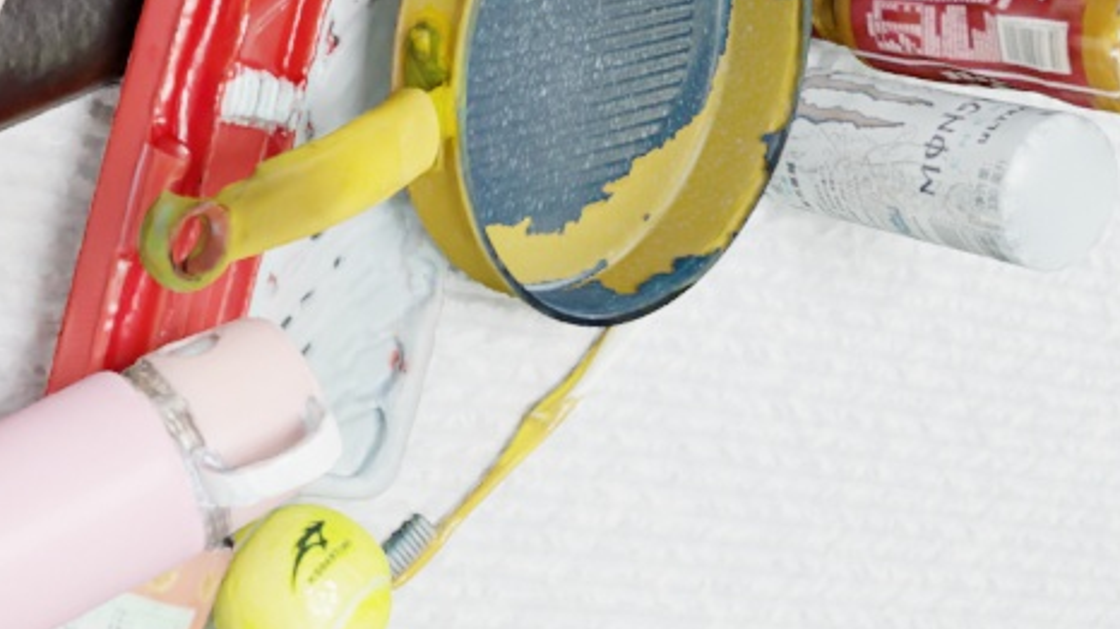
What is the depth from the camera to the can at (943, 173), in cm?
83.7
